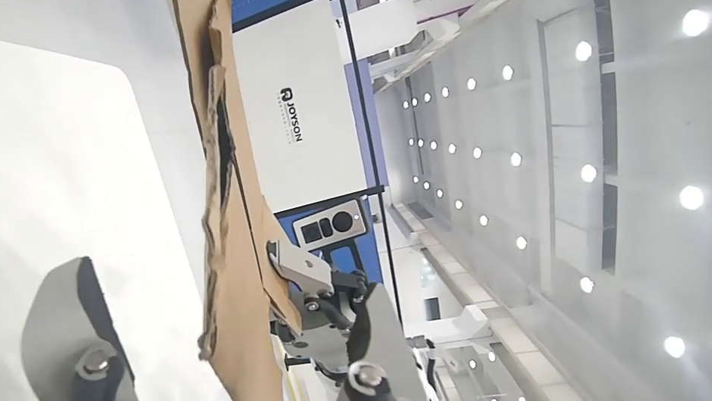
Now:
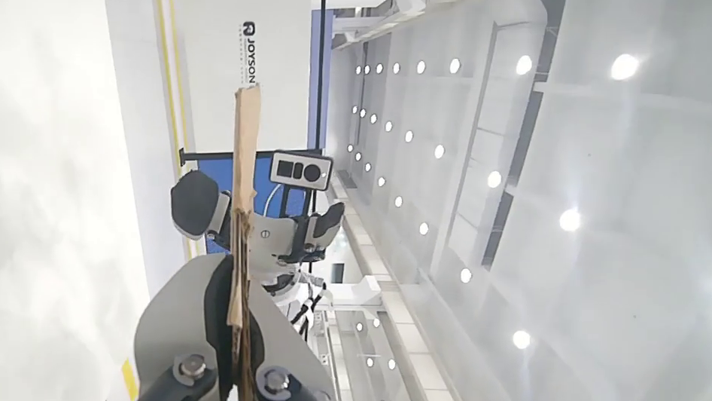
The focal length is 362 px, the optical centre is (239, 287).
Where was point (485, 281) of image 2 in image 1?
[613, 287]
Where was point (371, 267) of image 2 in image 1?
[470, 295]
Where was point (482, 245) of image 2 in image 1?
[597, 247]
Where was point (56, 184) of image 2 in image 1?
[105, 263]
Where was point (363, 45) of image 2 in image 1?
[405, 81]
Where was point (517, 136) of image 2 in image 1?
[601, 123]
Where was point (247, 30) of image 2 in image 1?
[285, 96]
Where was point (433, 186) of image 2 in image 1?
[518, 196]
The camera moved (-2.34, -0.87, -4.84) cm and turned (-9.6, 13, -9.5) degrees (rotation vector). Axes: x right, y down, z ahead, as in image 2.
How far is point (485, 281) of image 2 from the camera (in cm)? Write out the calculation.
Match in image 1: (613, 287)
Lens distortion: too large to triangulate
Estimated depth ≈ 476.0 cm
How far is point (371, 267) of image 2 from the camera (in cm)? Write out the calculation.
Match in image 1: (470, 295)
Lens distortion: small
Corrected for the turn = (470, 295) rotated by (9.6, -13, 9.5) degrees = (369, 264)
Disparity in y = 264 - 267 = -3 px, too small to triangulate
Estimated depth ≈ 668.0 cm
